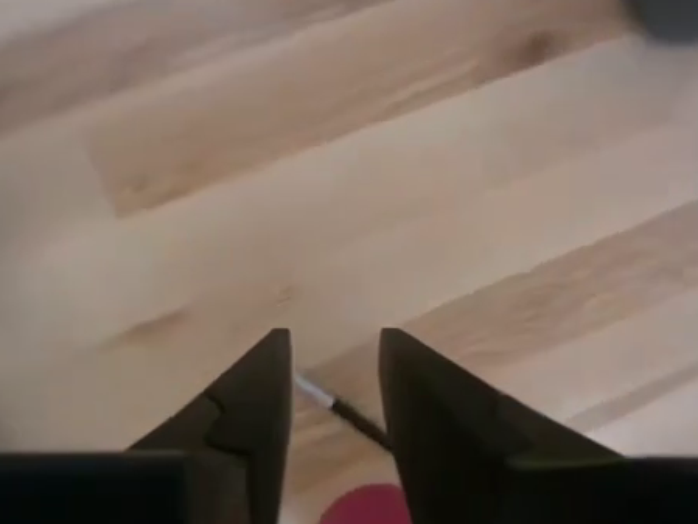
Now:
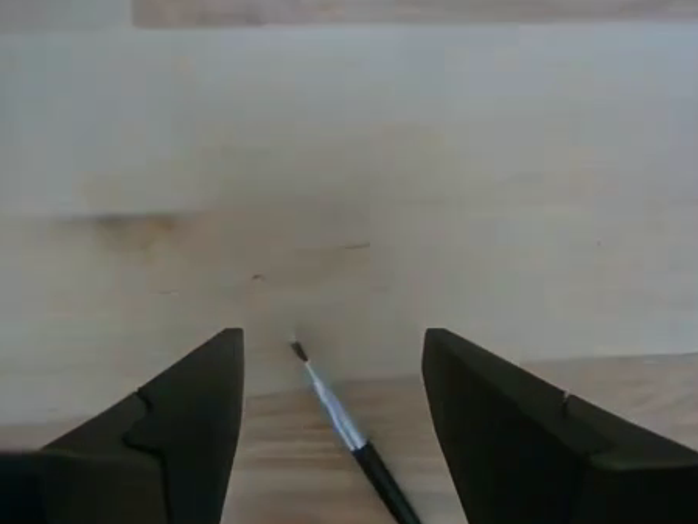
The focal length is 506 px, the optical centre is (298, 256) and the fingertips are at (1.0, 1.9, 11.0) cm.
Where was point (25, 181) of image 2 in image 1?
[87, 322]
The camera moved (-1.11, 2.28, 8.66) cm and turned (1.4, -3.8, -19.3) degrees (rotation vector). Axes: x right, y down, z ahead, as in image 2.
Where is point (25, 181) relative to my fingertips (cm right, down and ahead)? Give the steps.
Same point in image 1: (87, 322)
Lens distortion: small
Without the rotation = (87, 322) rotated by (-1.4, 3.8, 19.3) degrees = (113, 266)
Disparity in x = 113 - 25 = 88 px
Pixels from centre = 113 - 298 = -185 px
Depth = (focal length * move right - pixels from centre * move ahead) / disparity = (506 * (-1.11) - (-185) * 8.66) / 88 = (-561.66 - (-1602.1)) / 88 = 1040.44 / 88 = 11.8 cm
Right of the camera = (x - centre x) * depth / focal length = (25 - 298) * 11.8 / 506 = -6.4 cm
Down from the camera = (y - centre y) * depth / focal length = (181 - 256) * 11.8 / 506 = -1.7 cm
From the fingertips = (right, down, depth) - fingertips = (-6.4, -1.7, 11.8) - (1.0, 1.9, 11.0) = (-7.4, -3.6, 0.8) cm
Would closing now pinch that exact spot? no
